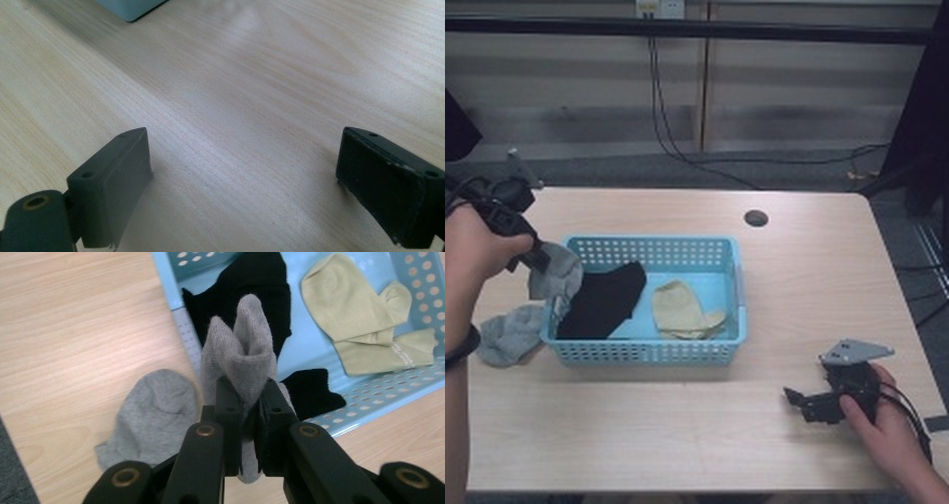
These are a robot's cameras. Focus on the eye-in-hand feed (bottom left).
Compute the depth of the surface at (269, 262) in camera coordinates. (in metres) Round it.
Close to 0.26 metres.

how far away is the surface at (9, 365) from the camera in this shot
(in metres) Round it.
Close to 0.24 metres.

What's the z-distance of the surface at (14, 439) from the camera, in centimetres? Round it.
Depth: 24 centimetres.

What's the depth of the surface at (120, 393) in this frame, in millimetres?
It's about 256 millimetres away.

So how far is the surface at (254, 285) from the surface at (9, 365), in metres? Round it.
It comes to 0.27 metres.

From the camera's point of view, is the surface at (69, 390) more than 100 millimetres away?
yes

